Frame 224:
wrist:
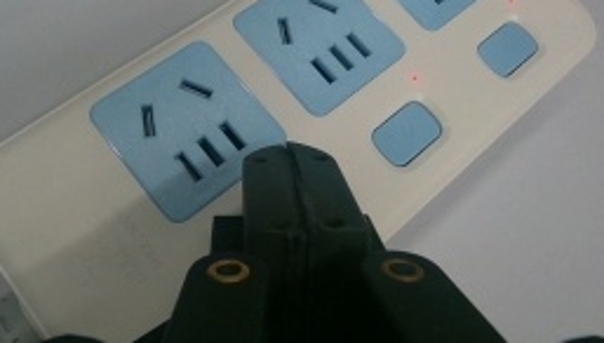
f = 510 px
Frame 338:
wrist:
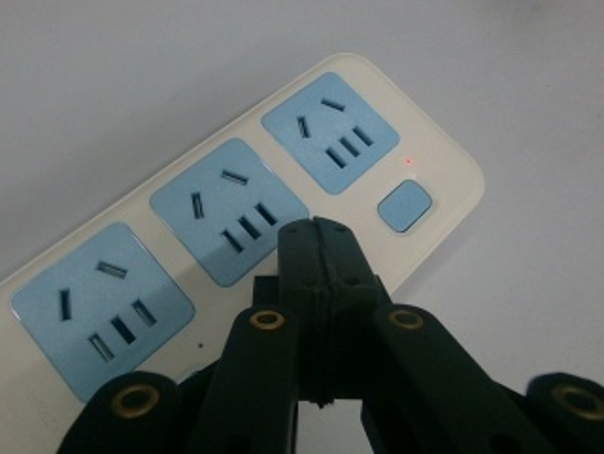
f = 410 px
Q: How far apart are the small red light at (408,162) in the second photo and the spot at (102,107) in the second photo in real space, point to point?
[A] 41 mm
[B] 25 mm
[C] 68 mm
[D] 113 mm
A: D
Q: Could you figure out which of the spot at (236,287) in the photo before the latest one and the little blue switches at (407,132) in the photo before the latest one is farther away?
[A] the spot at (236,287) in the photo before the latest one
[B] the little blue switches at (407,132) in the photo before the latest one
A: B
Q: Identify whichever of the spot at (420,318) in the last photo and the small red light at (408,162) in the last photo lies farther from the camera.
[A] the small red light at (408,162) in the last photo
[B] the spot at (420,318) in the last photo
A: A
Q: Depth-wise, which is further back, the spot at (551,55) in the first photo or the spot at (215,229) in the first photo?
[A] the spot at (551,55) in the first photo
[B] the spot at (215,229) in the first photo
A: A
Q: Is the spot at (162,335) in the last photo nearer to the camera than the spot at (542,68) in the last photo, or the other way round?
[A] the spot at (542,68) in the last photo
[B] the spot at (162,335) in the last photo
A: B
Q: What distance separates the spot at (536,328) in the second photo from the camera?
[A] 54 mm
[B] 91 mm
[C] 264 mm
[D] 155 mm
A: D
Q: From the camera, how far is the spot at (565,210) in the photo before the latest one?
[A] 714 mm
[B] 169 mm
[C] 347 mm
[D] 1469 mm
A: B
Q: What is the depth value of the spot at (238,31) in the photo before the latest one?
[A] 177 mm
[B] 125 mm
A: B
